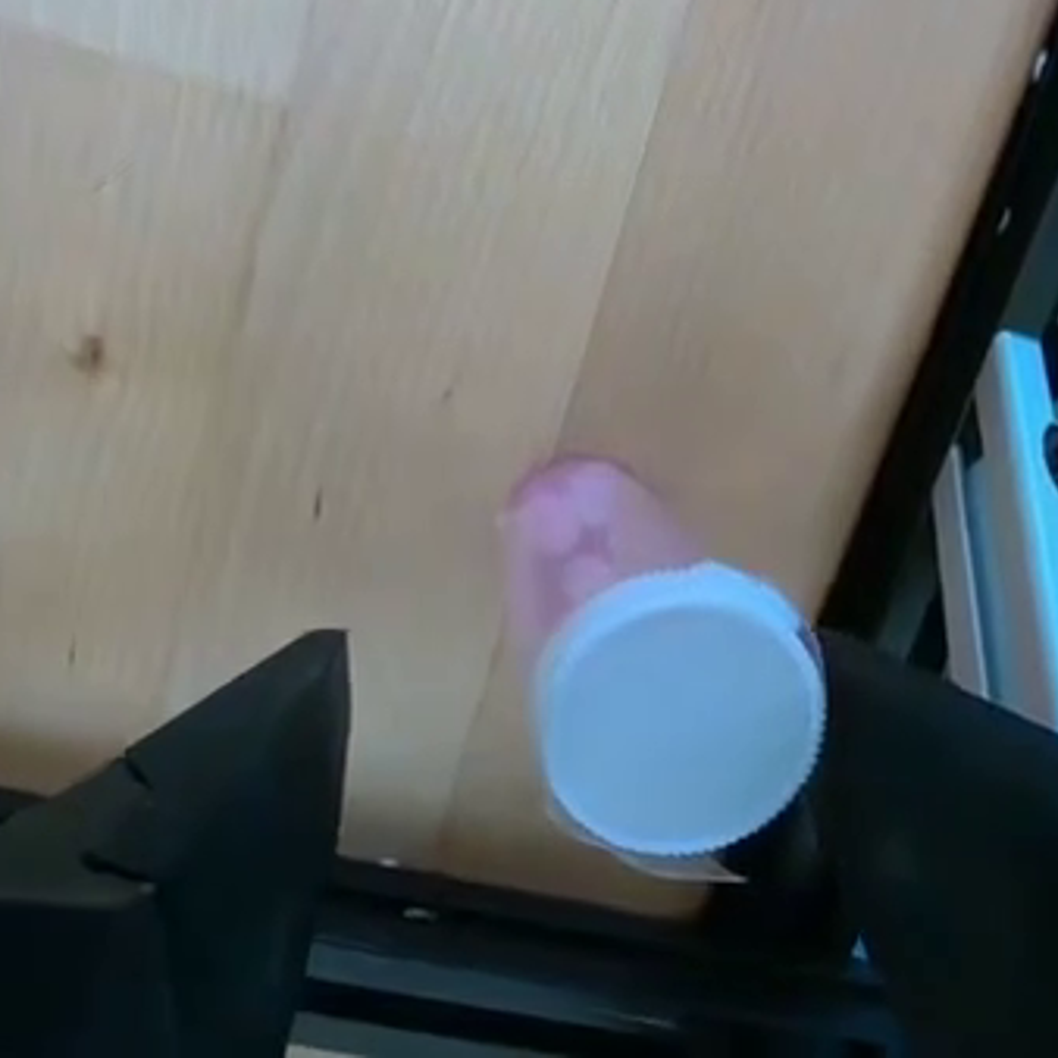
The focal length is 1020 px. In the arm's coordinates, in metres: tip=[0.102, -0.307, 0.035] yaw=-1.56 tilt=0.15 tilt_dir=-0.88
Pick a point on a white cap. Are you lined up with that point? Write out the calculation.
White cap: pixel (680, 671)
Going straight down, the gripper lands at: (562, 680)
Gap right in the image ≈ 0.007 m
Gap up in the image ≈ 0.008 m
Image right, in the arm's axes = (cos(yaw), sin(yaw)) = (cos(-1.56), sin(-1.56)) = (0.011, -1.000)
Image up, in the arm's axes = (-sin(yaw), cos(yaw)) = (1.000, 0.011)
Move = gap right · image right + gap up · image up = 0.007 · (0.011, -1.000) + 0.008 · (1.000, 0.011) = (0.008, -0.007) m
Goal = tip + move = (0.102, -0.307) + (0.008, -0.007) = (0.110, -0.314) m
Length of the move = √(0.008² + (-0.007)²) = 0.011 m
Lined up (within 0.02 m)? 0.011 < 0.02, so yes
